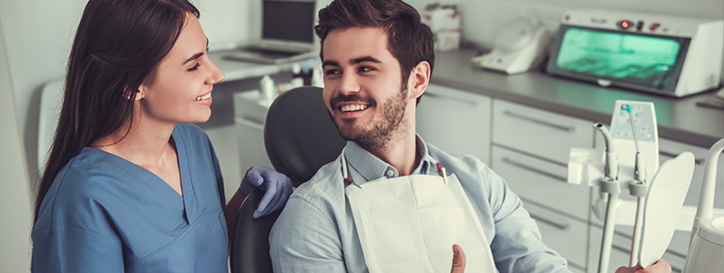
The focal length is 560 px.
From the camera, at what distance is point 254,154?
262 cm

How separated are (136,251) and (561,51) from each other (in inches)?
79.6

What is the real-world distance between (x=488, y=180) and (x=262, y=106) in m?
1.40

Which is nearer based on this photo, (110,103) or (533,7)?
(110,103)

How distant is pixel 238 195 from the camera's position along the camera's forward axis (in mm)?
1378

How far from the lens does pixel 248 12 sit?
12.2 feet

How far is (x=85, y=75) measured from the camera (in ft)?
3.43

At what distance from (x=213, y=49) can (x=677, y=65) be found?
253cm

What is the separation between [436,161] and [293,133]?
337 millimetres

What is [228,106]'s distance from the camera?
3281 millimetres

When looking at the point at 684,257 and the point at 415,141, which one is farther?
the point at 684,257

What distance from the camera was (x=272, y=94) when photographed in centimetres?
255

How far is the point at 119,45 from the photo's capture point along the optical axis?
103cm

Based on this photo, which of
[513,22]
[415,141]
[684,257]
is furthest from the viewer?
[513,22]

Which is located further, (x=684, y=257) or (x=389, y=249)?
(x=684, y=257)

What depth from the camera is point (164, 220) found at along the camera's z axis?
111cm

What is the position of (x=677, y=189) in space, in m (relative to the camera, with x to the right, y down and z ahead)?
(0.50, 0.09, 0.89)

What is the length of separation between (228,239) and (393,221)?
1.39 ft

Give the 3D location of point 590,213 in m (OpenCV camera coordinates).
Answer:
(0.85, 0.28, 2.07)

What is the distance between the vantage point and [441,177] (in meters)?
1.20

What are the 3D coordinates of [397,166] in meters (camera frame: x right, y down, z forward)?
(0.08, 0.07, 1.25)

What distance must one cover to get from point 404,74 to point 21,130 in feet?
4.44

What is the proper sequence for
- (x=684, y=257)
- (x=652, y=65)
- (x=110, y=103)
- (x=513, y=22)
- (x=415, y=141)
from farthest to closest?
(x=513, y=22), (x=652, y=65), (x=684, y=257), (x=415, y=141), (x=110, y=103)
